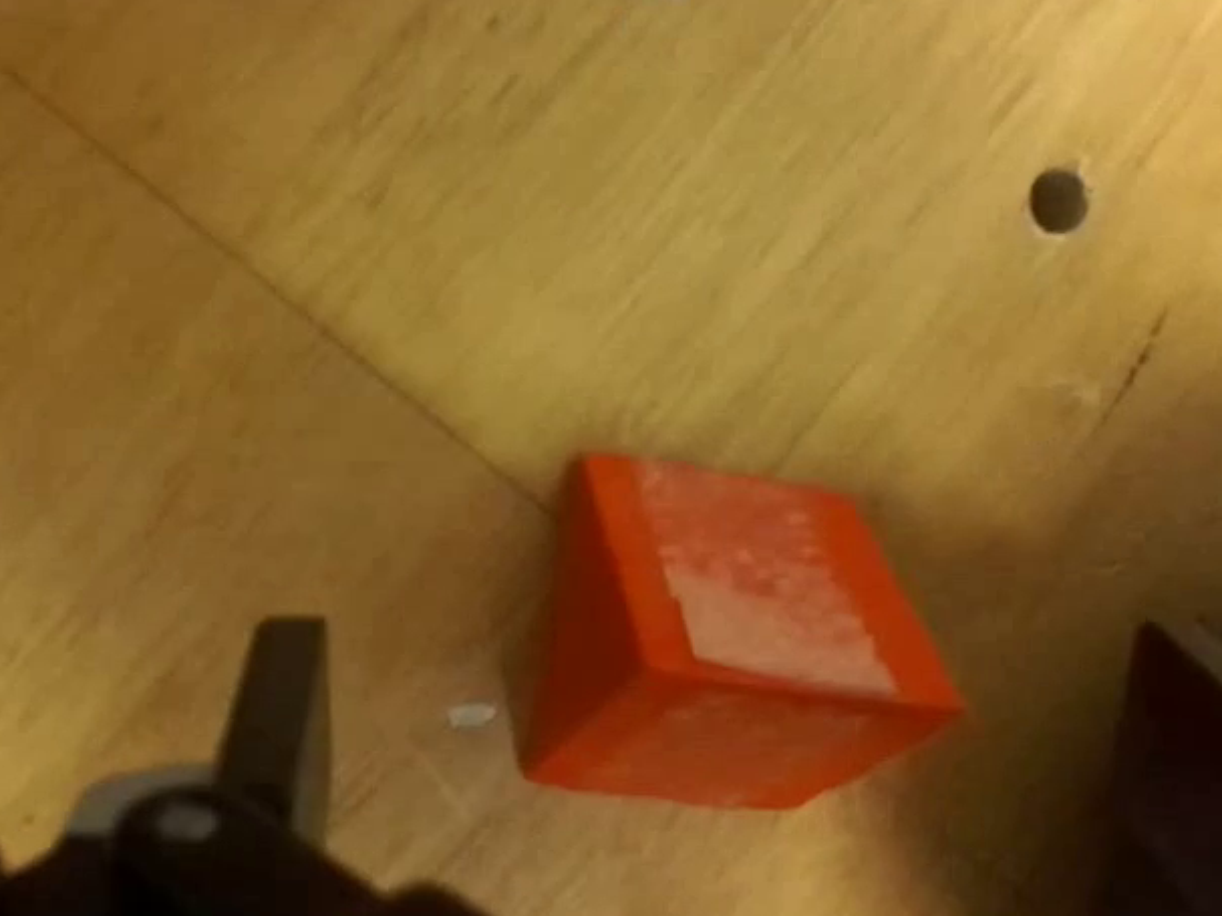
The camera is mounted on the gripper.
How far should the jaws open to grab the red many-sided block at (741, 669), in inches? 2.0 in
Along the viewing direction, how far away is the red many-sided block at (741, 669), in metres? 0.164 m
